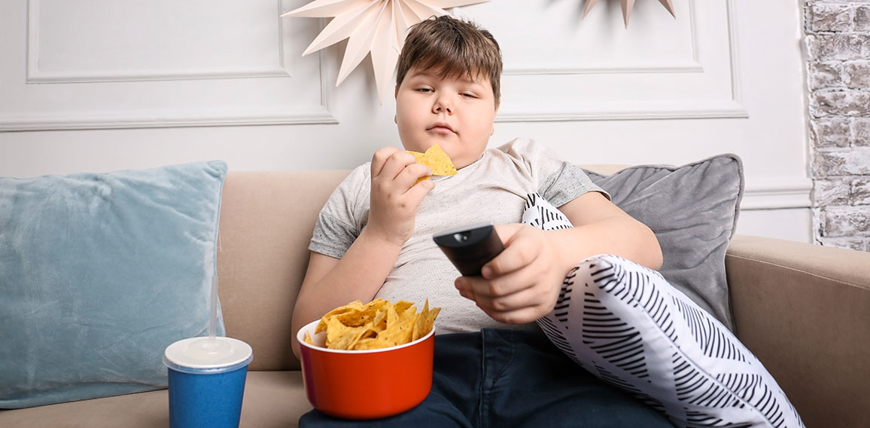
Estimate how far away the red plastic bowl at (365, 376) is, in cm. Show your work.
Edge pixels: (301, 370), (433, 370)
True size ≈ 15.4 cm
Size in the image = 433 - 301 = 132 px
Focal length ≈ 510 px
Distance = focal length · true size / size in the image = 510 · 15.4 / 132 = 59.5 cm
